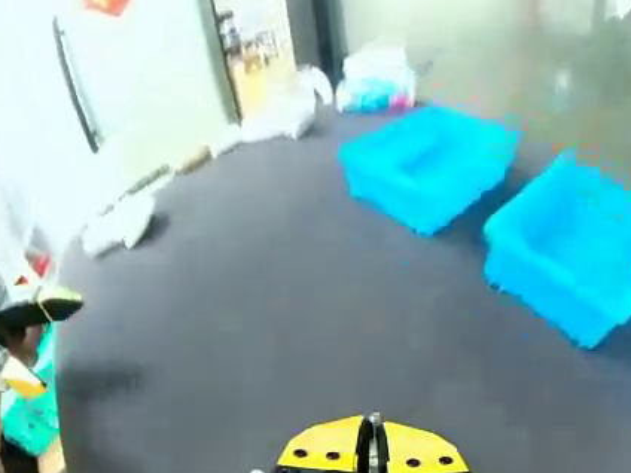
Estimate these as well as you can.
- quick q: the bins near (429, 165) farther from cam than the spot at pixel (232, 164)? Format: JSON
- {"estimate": false}
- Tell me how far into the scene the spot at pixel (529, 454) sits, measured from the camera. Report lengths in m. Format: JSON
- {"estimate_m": 0.117}
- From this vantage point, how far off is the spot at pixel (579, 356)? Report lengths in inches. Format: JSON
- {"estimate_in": 5.9}
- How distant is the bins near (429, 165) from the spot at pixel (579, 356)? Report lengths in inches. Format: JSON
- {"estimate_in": 10.1}
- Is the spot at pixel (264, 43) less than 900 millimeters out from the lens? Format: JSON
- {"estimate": false}
